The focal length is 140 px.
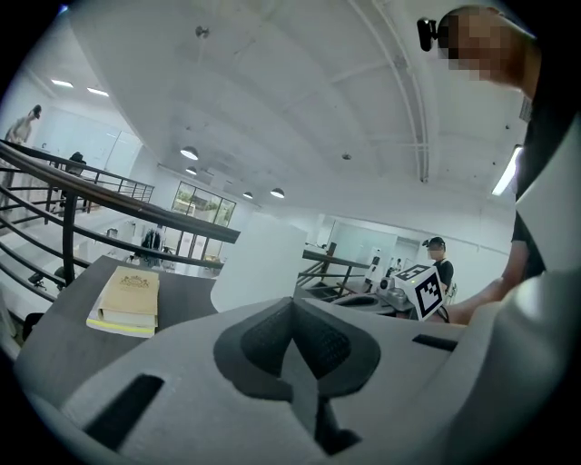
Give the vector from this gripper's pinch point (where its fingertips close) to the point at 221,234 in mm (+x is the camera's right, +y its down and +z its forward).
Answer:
(-413, -30, 640)

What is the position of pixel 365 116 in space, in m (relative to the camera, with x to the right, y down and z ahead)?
(1.427, -2.207, 1.997)

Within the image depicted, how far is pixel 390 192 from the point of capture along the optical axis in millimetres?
3224

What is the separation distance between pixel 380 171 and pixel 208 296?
4535 millimetres

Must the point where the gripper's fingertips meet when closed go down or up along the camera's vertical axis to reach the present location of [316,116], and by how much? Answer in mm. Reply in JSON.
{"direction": "up", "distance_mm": 2544}

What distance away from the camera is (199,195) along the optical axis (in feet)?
19.489

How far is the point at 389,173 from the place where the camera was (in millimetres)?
3227

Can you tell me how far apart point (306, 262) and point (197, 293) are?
11.594 feet

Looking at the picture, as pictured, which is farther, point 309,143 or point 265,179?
point 265,179

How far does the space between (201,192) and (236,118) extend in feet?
14.484

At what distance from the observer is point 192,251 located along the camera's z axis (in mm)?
5774

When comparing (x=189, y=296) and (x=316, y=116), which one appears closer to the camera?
(x=189, y=296)

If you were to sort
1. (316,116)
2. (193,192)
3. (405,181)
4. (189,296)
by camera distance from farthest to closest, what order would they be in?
(193,192), (405,181), (316,116), (189,296)

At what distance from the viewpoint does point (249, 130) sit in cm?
333.0

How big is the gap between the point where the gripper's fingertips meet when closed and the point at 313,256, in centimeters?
124.7

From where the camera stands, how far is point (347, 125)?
7.877ft

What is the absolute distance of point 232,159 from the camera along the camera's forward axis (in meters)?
4.950

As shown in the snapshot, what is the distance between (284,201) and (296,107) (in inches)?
155.02

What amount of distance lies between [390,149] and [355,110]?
1244mm

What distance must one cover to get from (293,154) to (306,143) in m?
0.720

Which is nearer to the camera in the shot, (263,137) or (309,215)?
(263,137)

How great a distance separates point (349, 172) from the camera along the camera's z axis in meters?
4.072

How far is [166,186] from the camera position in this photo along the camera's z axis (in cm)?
498.0

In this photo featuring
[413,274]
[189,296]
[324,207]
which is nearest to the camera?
[413,274]

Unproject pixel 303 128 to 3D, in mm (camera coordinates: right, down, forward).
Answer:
(303, -2537, 2926)

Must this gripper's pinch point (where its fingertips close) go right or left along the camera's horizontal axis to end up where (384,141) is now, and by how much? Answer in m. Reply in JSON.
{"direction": "right", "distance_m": 2.019}

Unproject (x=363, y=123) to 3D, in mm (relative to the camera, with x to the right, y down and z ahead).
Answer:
(1471, -2183, 2183)
